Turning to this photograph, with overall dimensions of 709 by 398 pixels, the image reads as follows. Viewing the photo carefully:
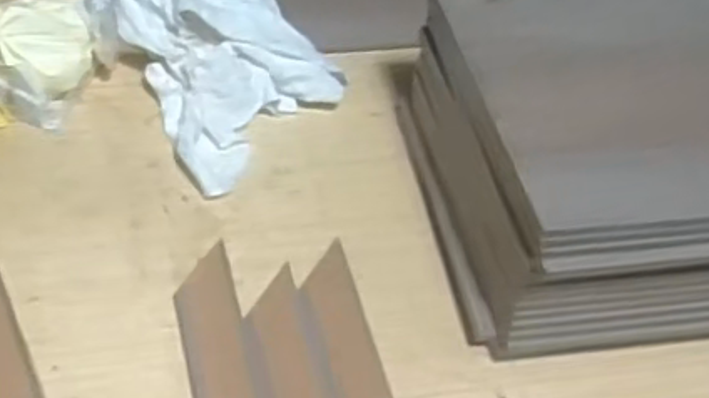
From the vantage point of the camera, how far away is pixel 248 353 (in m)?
0.682

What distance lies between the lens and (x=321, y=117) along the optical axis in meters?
0.860

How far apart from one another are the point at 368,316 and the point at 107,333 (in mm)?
195

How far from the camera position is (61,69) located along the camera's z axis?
765 mm

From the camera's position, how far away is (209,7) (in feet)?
2.644

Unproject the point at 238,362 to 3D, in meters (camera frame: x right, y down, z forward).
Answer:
(-0.083, 0.115, 0.677)

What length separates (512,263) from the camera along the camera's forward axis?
672 mm

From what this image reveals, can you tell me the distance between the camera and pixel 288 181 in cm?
79.9

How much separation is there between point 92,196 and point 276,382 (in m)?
0.220

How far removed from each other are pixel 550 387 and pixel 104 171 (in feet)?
1.249

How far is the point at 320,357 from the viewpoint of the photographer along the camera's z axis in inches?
27.30

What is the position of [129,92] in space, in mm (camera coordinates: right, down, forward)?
(-201, -94, 827)

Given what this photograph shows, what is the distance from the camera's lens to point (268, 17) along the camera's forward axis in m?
0.833

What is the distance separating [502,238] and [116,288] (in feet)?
0.927

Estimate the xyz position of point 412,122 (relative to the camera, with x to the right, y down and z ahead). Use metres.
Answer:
(0.048, -0.067, 0.839)

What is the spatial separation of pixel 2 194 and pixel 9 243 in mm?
51

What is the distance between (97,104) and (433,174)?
29.7cm

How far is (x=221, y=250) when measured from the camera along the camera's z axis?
73.6cm
